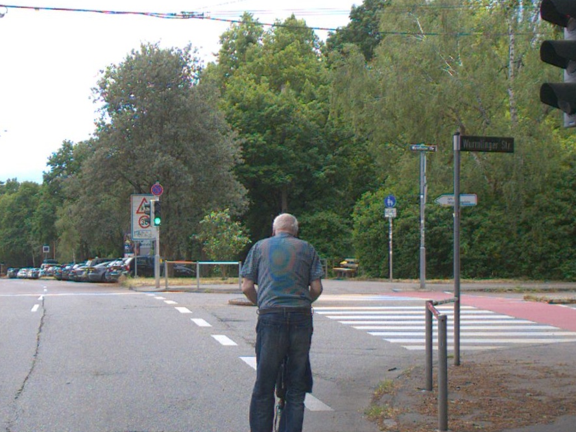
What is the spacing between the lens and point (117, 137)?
46781mm

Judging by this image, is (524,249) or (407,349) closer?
(407,349)

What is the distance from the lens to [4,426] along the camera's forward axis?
895 cm

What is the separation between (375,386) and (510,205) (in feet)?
88.1

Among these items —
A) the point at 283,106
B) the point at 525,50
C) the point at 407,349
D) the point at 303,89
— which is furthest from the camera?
the point at 303,89

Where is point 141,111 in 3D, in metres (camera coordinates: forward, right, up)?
(46.09, -6.49, 4.40)

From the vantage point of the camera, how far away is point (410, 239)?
39.4m

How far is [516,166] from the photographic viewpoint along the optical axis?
37941 millimetres

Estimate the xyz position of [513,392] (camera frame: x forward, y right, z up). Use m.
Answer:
(11.41, 2.39, -1.80)

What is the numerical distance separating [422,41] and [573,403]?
33027 mm

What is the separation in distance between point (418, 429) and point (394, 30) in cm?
3741

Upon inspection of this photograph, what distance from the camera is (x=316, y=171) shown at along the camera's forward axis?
5611 cm

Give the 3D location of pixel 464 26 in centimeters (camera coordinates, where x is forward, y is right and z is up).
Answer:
(4396, 714, 735)

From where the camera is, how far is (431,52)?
42.0 m

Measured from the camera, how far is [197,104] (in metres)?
45.3

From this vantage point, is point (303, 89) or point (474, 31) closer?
point (474, 31)

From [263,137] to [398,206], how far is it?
18792 mm

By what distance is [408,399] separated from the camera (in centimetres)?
1099

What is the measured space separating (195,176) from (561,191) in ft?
52.7

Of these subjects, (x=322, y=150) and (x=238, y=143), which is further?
(x=322, y=150)

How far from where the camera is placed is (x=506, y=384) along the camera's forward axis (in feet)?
39.4

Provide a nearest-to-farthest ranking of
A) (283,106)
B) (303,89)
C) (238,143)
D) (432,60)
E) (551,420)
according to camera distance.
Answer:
(551,420)
(432,60)
(238,143)
(283,106)
(303,89)

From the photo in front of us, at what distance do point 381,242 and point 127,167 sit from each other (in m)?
12.9
